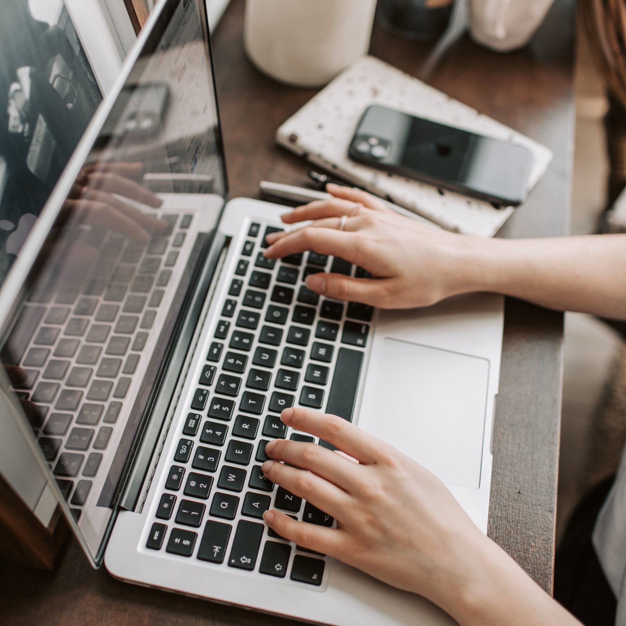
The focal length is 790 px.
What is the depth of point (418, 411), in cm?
57.5
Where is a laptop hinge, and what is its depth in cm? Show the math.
Position in the image: (173, 379)
Endpoints: (128, 509), (224, 234)
Apparent span = √((224 − 128)² + (509 − 234)²) = 291 px
Real span ≈ 20.8 cm
Distance from the camera = focal length × real span ÷ apparent span = 790 × 20.8 ÷ 291 = 56.5 cm
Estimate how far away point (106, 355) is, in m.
0.498
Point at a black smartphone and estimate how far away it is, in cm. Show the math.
Position in the image: (442, 155)
Endpoints: (357, 130), (527, 180)
Apparent span = √((527 − 357)² + (180 − 130)²) = 177 px
Real span ≈ 15.7 cm
Distance from the camera = focal length × real span ÷ apparent span = 790 × 15.7 ÷ 177 = 70.1 cm
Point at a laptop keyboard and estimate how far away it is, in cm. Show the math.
Position in the image: (248, 407)
Endpoints: (215, 563), (303, 255)
Apparent span = √((303 − 215)² + (563 − 255)²) = 320 px
Real span ≈ 22.9 cm
Distance from the camera = focal length × real span ÷ apparent span = 790 × 22.9 ÷ 320 = 56.5 cm
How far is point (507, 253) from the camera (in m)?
0.632
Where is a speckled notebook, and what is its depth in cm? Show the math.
Position in the image: (406, 96)
Endpoints: (308, 103), (531, 187)
Apparent span = √((531 − 308)² + (187 − 103)²) = 238 px
Real span ≈ 21.7 cm
Distance from the camera = focal length × real span ÷ apparent span = 790 × 21.7 ÷ 238 = 72.0 cm
